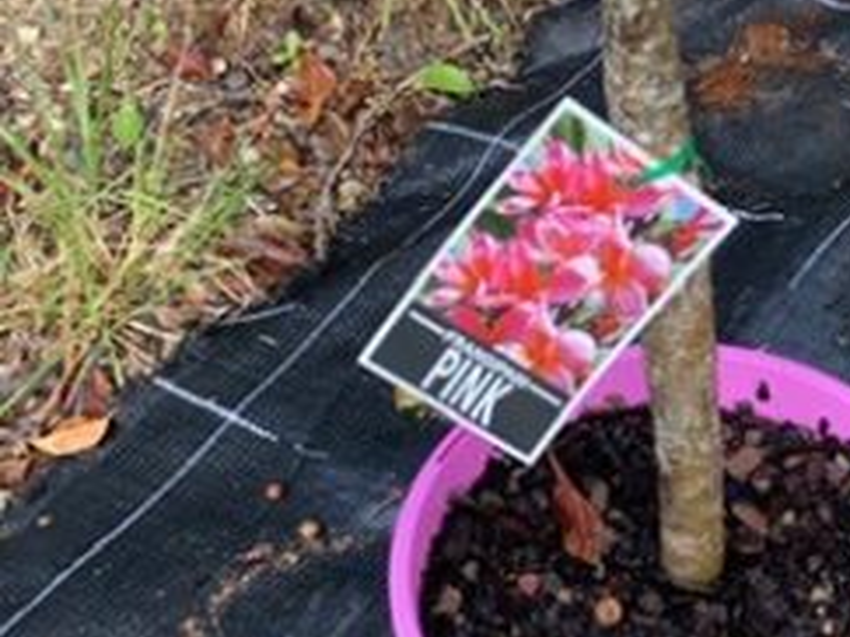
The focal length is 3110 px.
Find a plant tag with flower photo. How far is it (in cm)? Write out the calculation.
Position in the image: (547, 281)
Endpoints: (428, 404), (673, 159)
Span in the image = √((673 - 428)² + (404 - 159)²) = 346 px
Real span ≈ 11.6 cm
Depth = focal length × real span / span in the image = 3110 × 11.6 / 346 = 104.3 cm
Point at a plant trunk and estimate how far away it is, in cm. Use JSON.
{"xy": [662, 134], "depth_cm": 102.1}
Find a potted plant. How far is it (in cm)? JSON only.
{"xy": [673, 418], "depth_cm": 110.5}
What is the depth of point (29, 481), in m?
1.433
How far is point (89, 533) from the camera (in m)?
1.395
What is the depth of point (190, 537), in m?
1.392
